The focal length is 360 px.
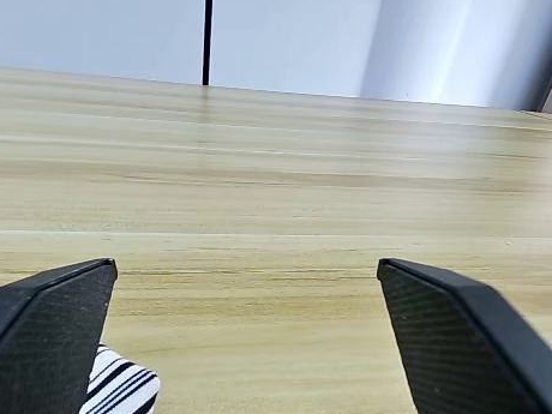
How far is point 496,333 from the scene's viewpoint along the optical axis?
0.059 meters

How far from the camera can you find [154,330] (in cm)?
14.7

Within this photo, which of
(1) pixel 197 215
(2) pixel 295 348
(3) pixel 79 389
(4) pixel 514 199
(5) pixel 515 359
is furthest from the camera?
(4) pixel 514 199

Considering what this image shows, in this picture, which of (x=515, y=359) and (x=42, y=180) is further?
(x=42, y=180)

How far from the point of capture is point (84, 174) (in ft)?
0.906

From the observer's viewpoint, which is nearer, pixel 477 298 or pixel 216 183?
pixel 477 298

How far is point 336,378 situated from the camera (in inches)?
5.43

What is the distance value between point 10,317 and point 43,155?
11.36 inches

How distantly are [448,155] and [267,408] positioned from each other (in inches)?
16.18

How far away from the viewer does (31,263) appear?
17.4cm

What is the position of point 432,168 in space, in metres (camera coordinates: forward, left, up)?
(0.399, -0.163, 0.039)

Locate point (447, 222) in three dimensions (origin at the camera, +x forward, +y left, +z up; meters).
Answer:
(0.280, -0.127, -0.012)

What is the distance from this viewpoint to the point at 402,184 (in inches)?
13.59

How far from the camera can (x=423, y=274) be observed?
0.082m

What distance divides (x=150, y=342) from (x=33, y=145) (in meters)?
0.261

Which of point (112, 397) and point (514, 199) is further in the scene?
point (514, 199)

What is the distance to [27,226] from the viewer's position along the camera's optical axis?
0.664 feet

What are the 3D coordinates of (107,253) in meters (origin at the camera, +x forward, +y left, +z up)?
(0.190, 0.091, -0.025)

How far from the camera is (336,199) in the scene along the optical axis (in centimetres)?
29.4

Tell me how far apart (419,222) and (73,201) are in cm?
24.2

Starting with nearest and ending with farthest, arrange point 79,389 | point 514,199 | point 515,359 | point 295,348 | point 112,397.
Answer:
1. point 515,359
2. point 79,389
3. point 112,397
4. point 295,348
5. point 514,199

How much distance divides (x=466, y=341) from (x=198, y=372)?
9.9 cm

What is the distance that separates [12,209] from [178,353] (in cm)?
15.7
